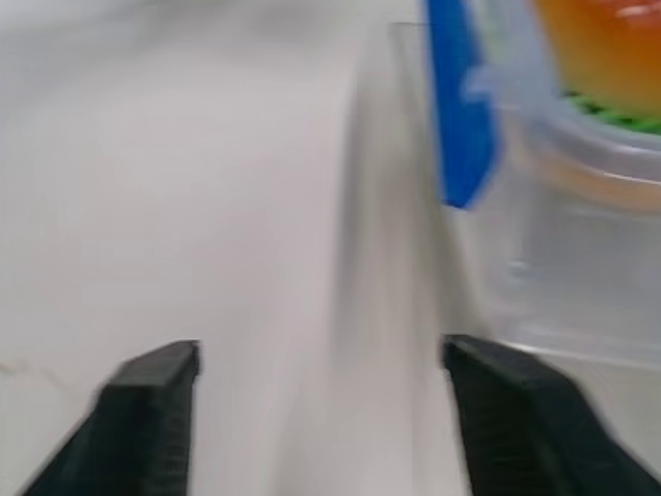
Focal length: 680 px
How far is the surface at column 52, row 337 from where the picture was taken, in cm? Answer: Maybe 21.0 cm.
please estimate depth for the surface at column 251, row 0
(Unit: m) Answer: I'd say 0.381 m.
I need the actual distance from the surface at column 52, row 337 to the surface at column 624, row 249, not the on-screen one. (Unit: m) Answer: 0.170 m
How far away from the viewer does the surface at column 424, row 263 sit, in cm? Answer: 24.8 cm, roughly.
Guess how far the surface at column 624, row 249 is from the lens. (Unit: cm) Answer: 18.5 cm from the camera.
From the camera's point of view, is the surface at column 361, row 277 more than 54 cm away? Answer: no
